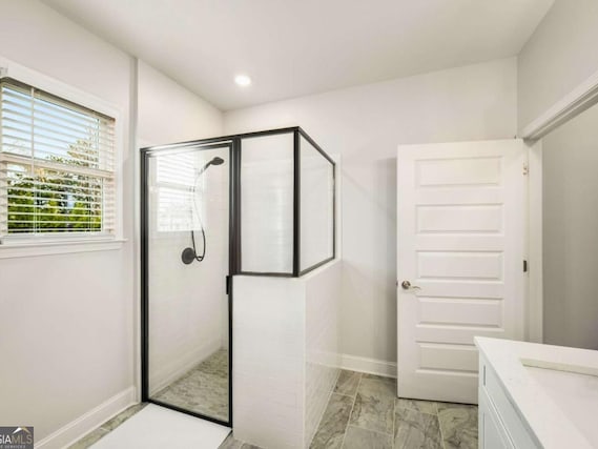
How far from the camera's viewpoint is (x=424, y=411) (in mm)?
1923

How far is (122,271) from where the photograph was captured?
1958 millimetres

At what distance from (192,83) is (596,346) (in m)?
3.95

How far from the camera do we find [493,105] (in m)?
2.11

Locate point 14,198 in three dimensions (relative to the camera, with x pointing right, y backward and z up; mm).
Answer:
(-1532, -1443, 141)

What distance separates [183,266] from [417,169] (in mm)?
1996

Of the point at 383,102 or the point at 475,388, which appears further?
the point at 383,102

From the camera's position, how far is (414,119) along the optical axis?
2.32 metres

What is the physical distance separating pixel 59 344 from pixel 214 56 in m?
2.22

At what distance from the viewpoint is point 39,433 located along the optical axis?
152 cm

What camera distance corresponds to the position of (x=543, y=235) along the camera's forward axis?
2.19 m

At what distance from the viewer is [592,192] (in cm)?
199

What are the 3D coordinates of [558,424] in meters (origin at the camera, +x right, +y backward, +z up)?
(0.65, -0.65, -0.50)

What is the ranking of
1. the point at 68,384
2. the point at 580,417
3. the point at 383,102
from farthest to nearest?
the point at 383,102
the point at 68,384
the point at 580,417

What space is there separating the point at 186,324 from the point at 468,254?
89.9 inches

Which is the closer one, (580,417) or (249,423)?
(580,417)

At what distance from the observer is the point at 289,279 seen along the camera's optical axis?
5.20ft

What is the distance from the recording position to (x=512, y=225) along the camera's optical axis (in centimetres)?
192

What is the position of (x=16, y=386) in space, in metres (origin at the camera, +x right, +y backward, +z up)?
(-1.52, -1.44, -0.87)

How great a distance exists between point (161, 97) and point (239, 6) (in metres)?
1.06

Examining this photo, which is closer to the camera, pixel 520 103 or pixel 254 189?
pixel 254 189

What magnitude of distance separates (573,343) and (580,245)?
2.52 ft

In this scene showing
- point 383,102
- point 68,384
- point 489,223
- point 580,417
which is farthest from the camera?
point 383,102
